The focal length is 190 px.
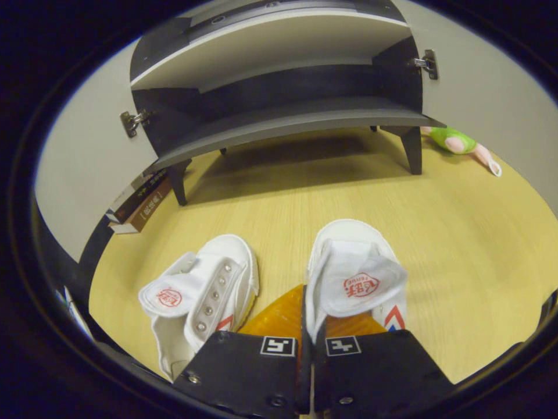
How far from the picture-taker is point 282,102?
0.425 m

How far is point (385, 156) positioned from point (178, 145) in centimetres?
42.9

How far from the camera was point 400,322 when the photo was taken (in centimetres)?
8.2

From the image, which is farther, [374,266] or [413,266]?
[413,266]

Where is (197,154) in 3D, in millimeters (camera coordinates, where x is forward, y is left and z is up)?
(256, 129, 95)

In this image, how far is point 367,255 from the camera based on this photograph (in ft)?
0.466

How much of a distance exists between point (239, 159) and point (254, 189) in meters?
0.188

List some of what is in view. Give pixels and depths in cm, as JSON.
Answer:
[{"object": "shoe cabinet", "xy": [290, 119], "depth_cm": 23.6}, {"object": "green plush toy", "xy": [455, 141], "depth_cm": 22.4}]

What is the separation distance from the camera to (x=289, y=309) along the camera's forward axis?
0.107 metres

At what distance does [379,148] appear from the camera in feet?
1.162

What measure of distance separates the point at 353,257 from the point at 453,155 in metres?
0.412

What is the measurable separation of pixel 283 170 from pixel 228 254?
23.4cm

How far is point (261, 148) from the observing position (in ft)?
1.639

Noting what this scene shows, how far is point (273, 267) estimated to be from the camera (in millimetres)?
202

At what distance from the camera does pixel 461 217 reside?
0.533 ft

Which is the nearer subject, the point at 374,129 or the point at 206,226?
the point at 206,226

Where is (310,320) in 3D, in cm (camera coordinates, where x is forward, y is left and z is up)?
(9.2, -1.6, -7.5)

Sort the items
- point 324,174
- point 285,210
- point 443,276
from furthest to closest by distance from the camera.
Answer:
point 324,174 → point 285,210 → point 443,276
